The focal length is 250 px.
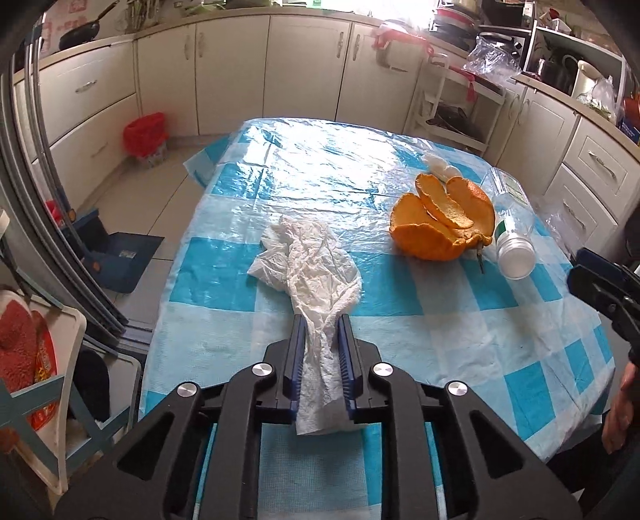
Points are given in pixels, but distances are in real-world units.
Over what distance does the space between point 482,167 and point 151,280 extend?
862 millimetres

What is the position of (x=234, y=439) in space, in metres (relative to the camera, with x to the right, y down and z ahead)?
(-0.021, 0.044, 0.047)

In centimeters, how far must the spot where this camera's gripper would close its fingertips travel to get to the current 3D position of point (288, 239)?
6.3

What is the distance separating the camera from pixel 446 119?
34.99 inches

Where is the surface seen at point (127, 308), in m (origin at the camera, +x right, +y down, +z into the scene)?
(-0.529, 0.134, 0.522)

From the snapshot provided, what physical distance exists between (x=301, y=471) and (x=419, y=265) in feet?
0.533

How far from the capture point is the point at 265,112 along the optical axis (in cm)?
104.0

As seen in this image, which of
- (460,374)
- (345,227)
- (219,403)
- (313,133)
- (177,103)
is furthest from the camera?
(177,103)

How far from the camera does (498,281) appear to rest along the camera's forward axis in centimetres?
18.2

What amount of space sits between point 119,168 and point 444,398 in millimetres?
1412

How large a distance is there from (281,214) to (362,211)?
0.072m

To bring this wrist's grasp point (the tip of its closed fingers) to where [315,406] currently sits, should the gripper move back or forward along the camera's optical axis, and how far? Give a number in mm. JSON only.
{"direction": "back", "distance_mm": 38}

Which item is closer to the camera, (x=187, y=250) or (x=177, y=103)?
(x=187, y=250)

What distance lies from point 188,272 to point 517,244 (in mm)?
251

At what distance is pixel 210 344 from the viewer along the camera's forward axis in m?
0.118

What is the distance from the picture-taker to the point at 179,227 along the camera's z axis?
0.748 m

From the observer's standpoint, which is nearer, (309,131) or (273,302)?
(273,302)

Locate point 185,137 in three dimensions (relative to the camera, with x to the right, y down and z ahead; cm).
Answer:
(-72.8, -66.8, 108.4)

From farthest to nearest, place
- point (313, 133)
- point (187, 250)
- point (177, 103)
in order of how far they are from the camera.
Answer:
point (177, 103), point (313, 133), point (187, 250)

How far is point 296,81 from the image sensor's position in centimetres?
92.3

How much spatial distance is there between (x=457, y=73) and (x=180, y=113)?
1.314m

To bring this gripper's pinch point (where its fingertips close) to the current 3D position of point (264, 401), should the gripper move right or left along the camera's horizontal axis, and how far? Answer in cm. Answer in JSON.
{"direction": "left", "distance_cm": 1.7}

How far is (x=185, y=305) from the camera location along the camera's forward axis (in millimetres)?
130

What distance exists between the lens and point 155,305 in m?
0.551

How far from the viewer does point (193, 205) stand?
827 mm

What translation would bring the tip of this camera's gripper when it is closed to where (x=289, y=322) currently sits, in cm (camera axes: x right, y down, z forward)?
(-1.6, 0.0, 0.5)

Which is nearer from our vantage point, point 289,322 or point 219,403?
point 219,403
